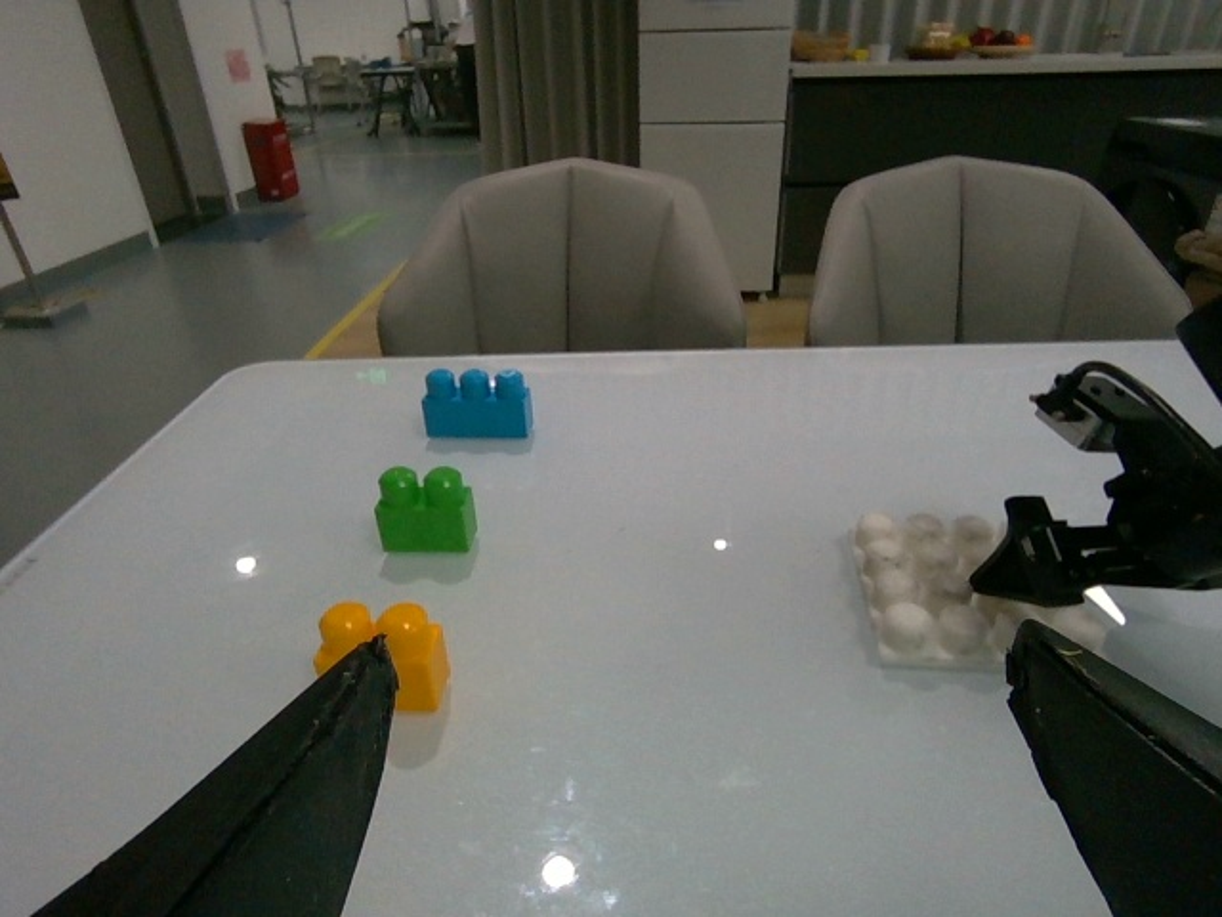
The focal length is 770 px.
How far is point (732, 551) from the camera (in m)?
0.55
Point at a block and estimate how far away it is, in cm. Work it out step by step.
Location: (468, 409)
Opposite edges: (422, 404), (529, 404)
Size in the image = 529 − 422 = 107 px
True size ≈ 10.1 cm
Depth = focal length × true size ÷ size in the image = 770 × 10.1 ÷ 107 = 72.7 cm
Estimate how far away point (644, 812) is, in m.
0.37
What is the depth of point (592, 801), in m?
0.38
